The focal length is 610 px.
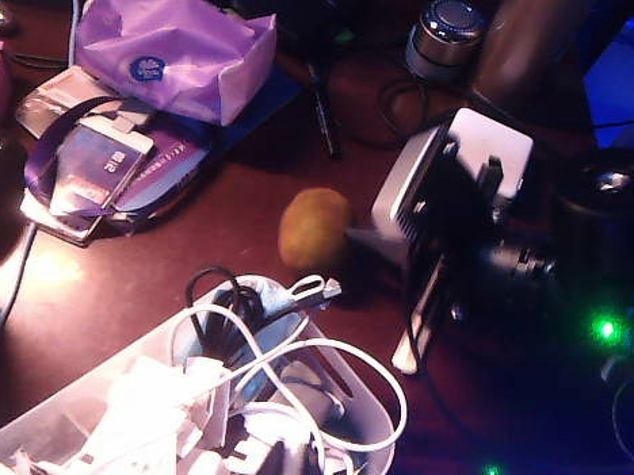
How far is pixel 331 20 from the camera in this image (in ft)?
1.996

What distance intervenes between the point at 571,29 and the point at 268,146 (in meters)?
0.289

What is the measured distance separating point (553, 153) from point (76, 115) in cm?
44.5

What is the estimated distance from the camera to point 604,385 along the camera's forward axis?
1.630 ft

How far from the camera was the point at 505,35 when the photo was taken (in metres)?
0.550

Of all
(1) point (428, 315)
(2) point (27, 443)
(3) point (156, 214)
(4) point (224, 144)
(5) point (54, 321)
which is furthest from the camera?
(4) point (224, 144)

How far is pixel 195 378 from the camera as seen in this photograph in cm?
38.3

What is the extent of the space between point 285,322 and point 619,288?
19.7cm

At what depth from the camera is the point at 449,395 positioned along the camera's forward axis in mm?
472

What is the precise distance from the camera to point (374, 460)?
1.205ft

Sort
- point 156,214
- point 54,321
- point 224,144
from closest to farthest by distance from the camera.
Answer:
point 54,321, point 156,214, point 224,144

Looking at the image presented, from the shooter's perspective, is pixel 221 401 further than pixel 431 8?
No

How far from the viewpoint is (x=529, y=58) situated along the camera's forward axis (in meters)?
0.555

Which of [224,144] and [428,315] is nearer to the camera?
[428,315]

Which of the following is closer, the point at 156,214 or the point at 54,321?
the point at 54,321

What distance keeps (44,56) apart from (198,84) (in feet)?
0.582

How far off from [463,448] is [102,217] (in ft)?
1.070

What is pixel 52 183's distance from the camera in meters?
0.494

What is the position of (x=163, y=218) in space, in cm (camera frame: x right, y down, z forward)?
(-12.4, -1.6, 50.7)

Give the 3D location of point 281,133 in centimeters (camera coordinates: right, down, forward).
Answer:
(-3.3, -9.7, 56.6)

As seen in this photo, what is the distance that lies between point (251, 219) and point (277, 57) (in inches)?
7.41

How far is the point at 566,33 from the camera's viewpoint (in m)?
0.530

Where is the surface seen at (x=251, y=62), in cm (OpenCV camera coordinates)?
(-5.3, -14.0, 49.1)
